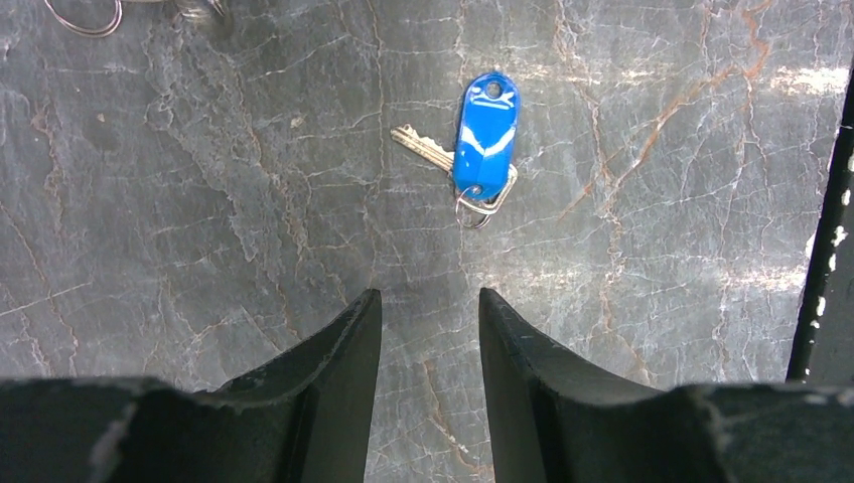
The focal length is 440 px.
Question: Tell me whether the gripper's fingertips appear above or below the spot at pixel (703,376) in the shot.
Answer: Above

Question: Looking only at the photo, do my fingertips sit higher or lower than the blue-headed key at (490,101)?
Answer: Lower

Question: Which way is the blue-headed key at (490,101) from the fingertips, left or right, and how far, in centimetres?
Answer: 2.5 cm right

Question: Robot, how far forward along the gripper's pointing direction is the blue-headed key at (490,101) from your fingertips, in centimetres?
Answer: Roughly 6.9 cm

